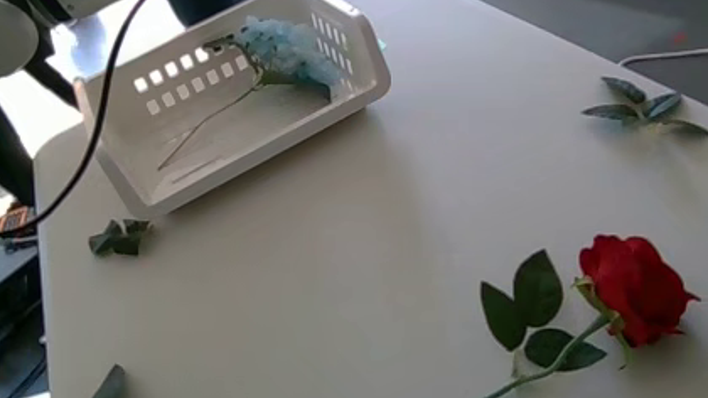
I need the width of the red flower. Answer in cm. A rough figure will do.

5 cm

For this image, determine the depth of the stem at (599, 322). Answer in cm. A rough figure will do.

51 cm

